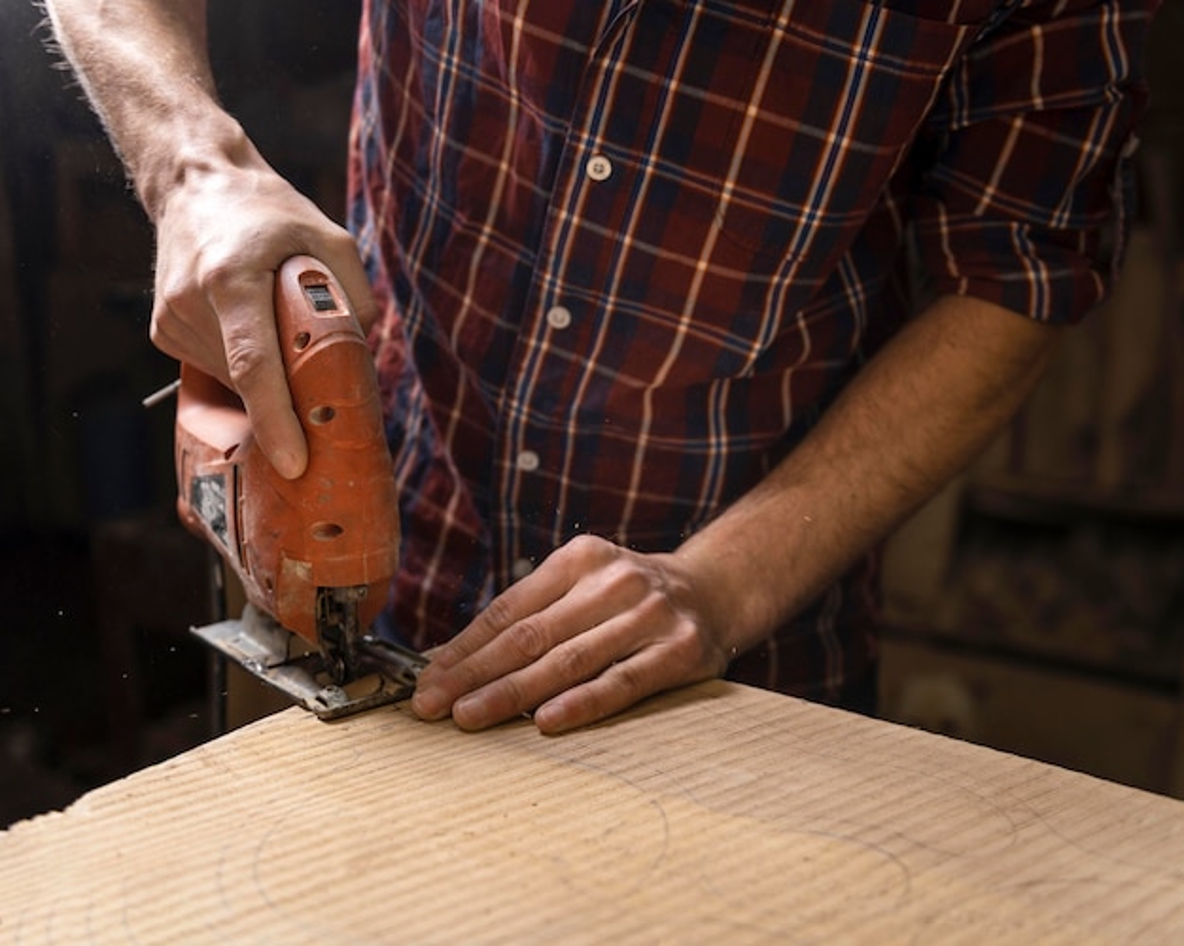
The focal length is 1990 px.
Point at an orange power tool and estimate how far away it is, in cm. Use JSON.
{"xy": [305, 517], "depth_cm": 86.3}
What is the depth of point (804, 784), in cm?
81.6
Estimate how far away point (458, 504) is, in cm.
109.1
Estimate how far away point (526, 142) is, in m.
1.007
